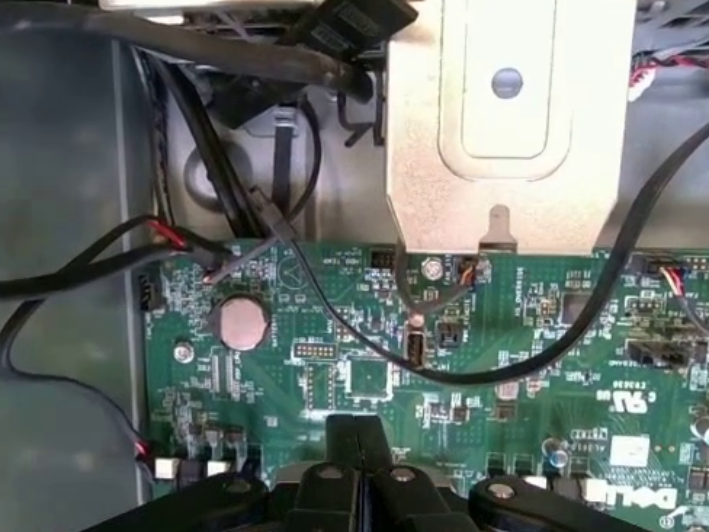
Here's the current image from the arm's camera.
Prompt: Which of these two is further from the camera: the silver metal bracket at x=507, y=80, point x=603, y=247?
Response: point x=603, y=247

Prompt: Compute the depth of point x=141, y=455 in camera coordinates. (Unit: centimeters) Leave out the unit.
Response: 22

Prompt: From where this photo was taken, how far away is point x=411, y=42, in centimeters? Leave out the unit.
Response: 12

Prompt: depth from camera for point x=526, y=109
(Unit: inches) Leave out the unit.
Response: 5

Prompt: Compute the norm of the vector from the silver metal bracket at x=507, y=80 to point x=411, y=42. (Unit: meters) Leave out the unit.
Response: 0.02

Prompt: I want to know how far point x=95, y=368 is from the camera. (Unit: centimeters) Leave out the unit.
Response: 19

